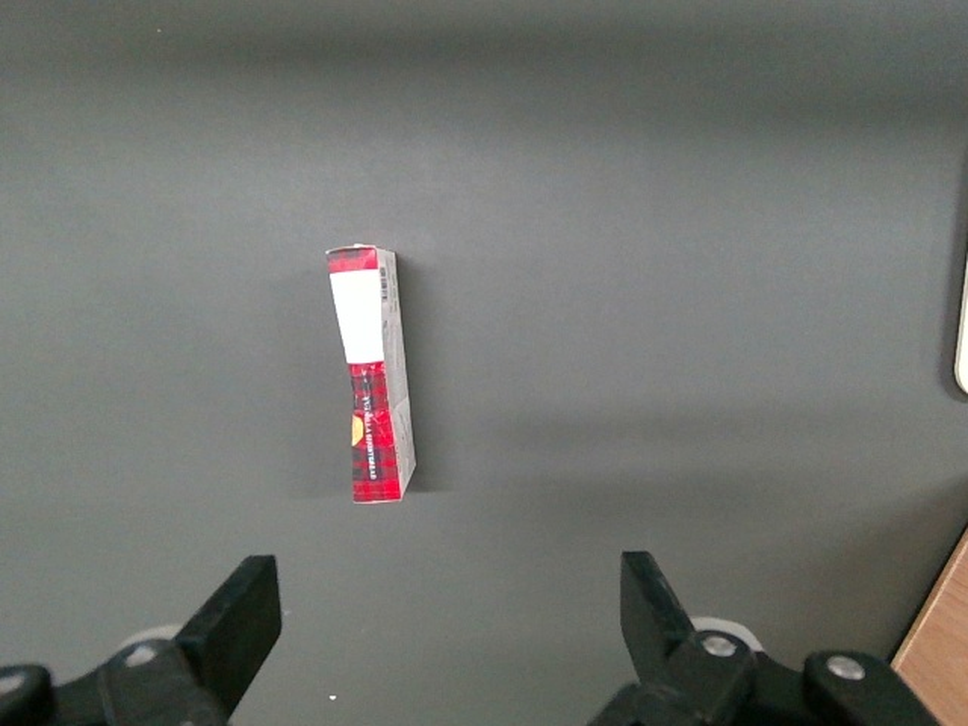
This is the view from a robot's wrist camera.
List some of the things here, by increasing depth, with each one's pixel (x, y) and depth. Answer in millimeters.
- red plaid box: [363, 279]; 438 mm
- white object: [737, 629]; 584 mm
- white object: [164, 631]; 615 mm

